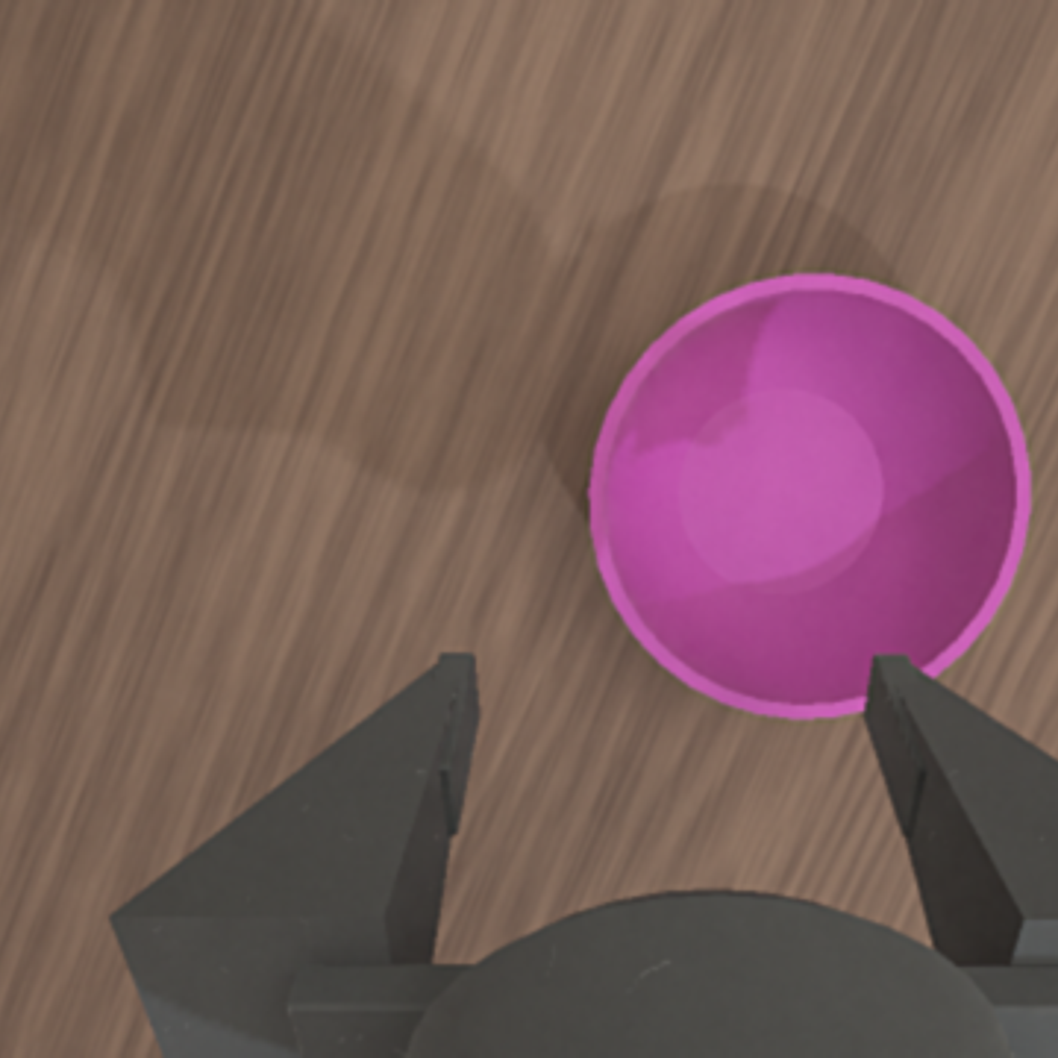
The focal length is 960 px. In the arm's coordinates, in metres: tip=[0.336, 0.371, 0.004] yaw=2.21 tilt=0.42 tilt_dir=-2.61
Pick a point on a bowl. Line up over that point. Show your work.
Bowl: at (809, 492)
Spot straight below the gripper: (655, 641)
Gap right in the image ~ 0.041 m
Gap up in the image ~ 0.030 m
Image right, in the arm's axes = (cos(yaw), sin(yaw)) = (cos(2.21), sin(2.21)) = (-0.597, 0.803)
Image up, in the arm's axes = (-sin(yaw), cos(yaw)) = (-0.803, -0.597)
Move = gap right * image right + gap up * image up = 0.041 * (-0.597, 0.803) + 0.030 * (-0.803, -0.597) = (-0.049, 0.015) m
Goal = tip + move = (0.336, 0.371) + (-0.049, 0.015) = (0.287, 0.386) m
Length of the move = sqrt((-0.049)**2 + 0.015**2) = 0.051 m
Lined up already (within 0.02 m)? 0.051 >= 0.02, so no
